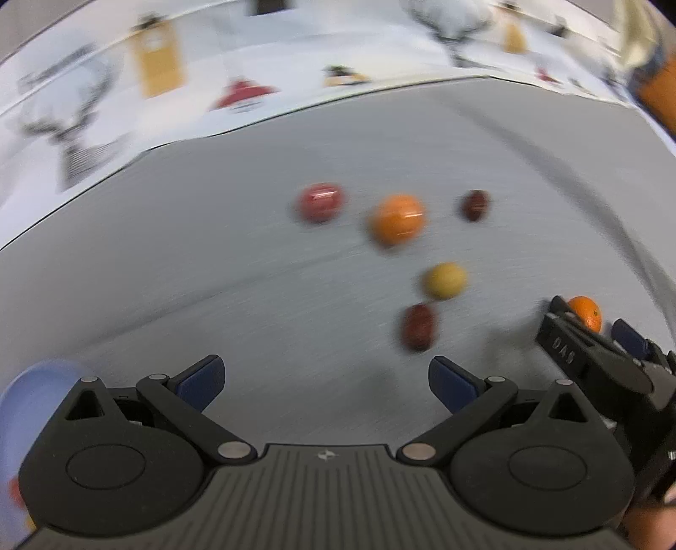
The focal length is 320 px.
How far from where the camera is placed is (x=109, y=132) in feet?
1.013

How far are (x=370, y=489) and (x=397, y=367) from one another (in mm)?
143

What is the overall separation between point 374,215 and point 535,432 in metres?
0.209

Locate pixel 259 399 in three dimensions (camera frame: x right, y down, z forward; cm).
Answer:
(-4.2, 7.1, 17.9)

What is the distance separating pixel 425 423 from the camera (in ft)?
0.554

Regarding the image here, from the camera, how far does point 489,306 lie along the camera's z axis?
20.5 cm

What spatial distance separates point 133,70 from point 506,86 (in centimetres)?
55.9

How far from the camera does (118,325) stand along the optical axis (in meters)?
0.201

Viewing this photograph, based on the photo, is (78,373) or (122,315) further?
(122,315)

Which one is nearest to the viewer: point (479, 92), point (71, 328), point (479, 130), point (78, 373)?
point (78, 373)

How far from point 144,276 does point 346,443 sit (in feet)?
0.642

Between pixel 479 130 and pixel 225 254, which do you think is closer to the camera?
pixel 225 254

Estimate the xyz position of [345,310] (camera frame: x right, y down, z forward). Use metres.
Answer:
(0.011, 0.019, 0.207)

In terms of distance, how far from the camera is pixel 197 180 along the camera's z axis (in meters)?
0.272

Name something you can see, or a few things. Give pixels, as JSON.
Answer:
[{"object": "blue plate", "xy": [38, 381]}]

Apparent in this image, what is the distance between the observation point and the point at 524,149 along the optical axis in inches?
11.47

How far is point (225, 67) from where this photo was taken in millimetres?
336

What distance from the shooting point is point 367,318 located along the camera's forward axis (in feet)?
0.670
